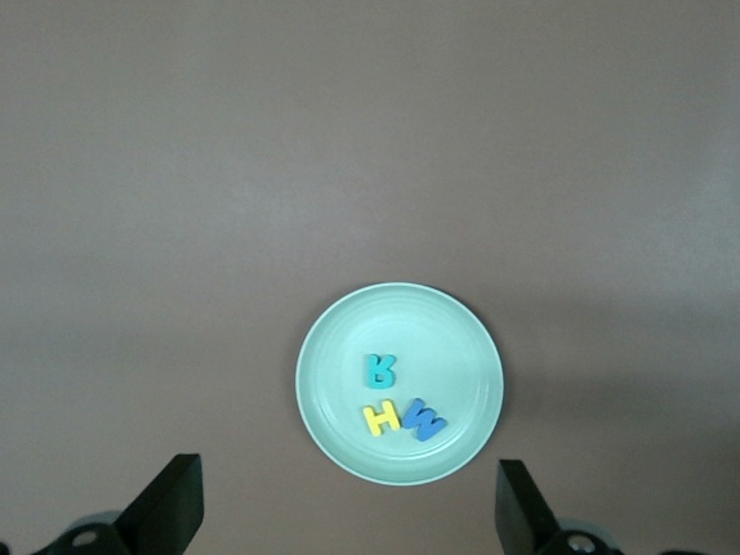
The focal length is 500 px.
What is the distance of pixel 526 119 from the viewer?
0.477 meters

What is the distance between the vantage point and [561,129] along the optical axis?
473mm

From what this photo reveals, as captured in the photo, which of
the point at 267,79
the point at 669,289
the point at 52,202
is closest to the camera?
the point at 669,289

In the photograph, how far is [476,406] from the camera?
0.483 metres

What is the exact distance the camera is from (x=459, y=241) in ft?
1.604

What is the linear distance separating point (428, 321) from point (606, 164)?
225 mm

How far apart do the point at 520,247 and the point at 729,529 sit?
34.3 centimetres

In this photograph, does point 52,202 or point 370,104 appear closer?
point 370,104

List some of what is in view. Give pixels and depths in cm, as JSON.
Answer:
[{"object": "mint plate", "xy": [455, 354], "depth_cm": 48.7}]

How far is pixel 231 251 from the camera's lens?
517mm

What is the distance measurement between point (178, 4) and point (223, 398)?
40.5 centimetres

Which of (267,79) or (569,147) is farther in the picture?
(267,79)

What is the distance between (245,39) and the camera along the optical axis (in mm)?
507

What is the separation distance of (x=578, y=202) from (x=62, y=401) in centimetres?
57.9

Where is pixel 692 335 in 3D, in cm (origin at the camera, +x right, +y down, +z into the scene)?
(30.9, 5.5, 46.5)

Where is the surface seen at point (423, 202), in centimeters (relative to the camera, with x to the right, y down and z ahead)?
(5.3, -7.3, 49.2)

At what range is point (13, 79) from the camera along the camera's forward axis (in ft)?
1.768

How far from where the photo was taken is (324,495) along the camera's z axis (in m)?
0.516
